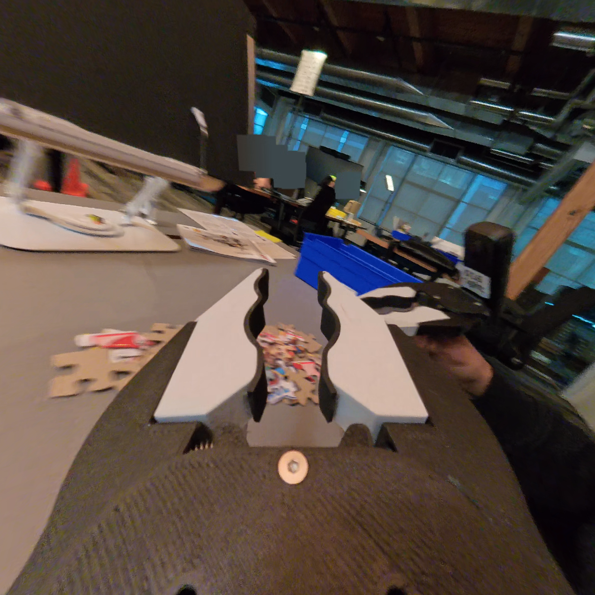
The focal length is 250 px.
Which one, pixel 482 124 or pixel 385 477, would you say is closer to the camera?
pixel 385 477

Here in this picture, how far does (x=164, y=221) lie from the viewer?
0.56m

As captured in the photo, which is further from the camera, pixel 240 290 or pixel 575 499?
pixel 575 499

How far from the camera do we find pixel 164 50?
0.32 metres

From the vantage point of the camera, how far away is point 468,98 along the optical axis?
11.985 ft

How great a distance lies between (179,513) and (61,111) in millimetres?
376

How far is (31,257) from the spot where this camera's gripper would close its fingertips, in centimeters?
32.4

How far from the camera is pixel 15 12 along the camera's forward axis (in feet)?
0.72

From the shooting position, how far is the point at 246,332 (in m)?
0.09

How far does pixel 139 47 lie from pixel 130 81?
0.04m

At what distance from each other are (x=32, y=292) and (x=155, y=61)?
0.31 metres

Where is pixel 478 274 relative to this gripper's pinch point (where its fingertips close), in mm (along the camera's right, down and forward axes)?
(200, -11, 124)

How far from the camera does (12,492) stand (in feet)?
0.41

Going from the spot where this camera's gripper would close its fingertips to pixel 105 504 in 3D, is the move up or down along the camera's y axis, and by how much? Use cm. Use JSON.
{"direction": "down", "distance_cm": 5.4}

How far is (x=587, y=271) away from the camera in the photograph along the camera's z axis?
15.884ft

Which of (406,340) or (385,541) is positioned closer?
(385,541)

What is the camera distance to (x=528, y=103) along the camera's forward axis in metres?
3.32

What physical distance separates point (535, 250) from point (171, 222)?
2911 millimetres

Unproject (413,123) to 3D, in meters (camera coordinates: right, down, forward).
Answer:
(2.247, -3.354, 4.820)

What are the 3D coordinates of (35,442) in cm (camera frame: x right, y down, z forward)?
(-15.2, 8.4, 14.5)

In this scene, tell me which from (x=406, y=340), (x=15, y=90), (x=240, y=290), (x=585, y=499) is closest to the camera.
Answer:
(x=406, y=340)

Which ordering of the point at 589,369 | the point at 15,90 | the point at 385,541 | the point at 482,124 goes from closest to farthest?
the point at 385,541
the point at 15,90
the point at 589,369
the point at 482,124

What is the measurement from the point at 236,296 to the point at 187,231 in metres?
0.51

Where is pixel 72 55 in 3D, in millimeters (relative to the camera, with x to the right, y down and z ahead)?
(-228, -245, 253)

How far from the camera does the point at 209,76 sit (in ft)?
1.26

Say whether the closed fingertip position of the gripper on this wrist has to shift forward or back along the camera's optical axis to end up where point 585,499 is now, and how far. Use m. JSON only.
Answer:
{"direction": "forward", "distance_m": 0.116}

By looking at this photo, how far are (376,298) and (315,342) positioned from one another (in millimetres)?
116
